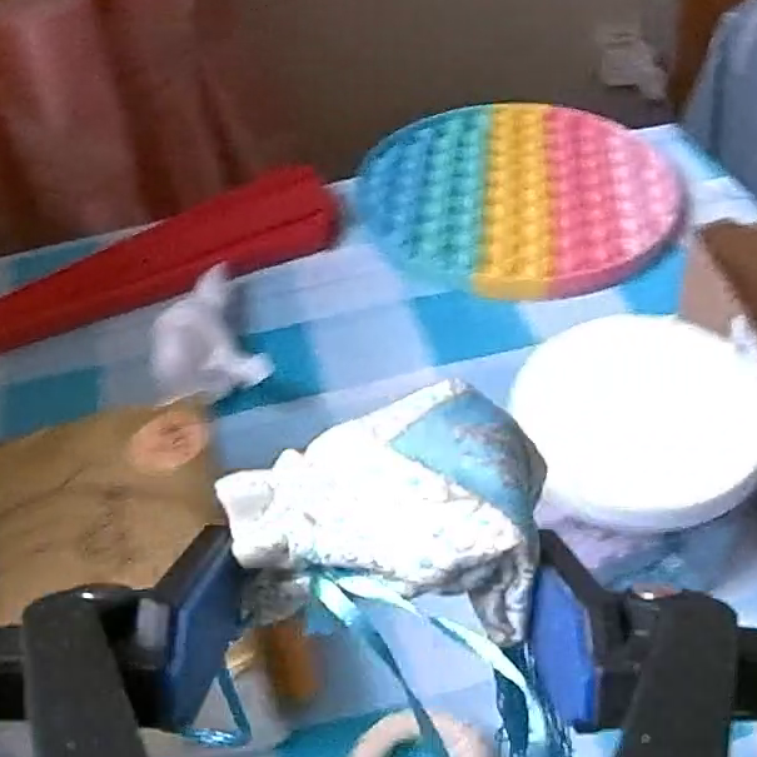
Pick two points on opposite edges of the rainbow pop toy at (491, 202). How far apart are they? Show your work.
True span ≈ 20.1 cm
Opposite edges: (354, 202), (682, 202)
Apparent span = 682 − 354 = 328 px
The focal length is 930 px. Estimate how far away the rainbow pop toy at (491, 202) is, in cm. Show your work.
Depth = focal length × true span / apparent span = 930 × 20.1 / 328 = 57.0 cm
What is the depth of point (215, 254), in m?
0.525
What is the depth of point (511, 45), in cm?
131.3
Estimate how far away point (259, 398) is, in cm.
45.6
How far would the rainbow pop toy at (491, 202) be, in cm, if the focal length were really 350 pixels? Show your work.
Depth = focal length × true span / apparent span = 350 × 20.1 / 328 = 21.4 cm
